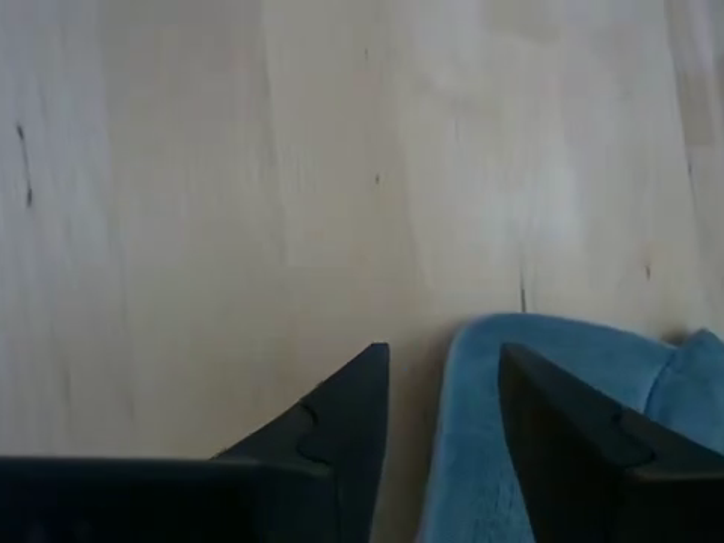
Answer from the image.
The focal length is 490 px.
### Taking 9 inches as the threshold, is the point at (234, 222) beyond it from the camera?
Nope.

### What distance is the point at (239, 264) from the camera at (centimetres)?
Around 15.5 centimetres.

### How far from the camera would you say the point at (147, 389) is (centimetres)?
Close to 14.1 centimetres.

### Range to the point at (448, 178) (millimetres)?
Maybe 193 millimetres.

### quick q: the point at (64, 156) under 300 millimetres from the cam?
Yep.

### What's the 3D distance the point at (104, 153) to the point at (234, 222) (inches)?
Around 1.6 inches.

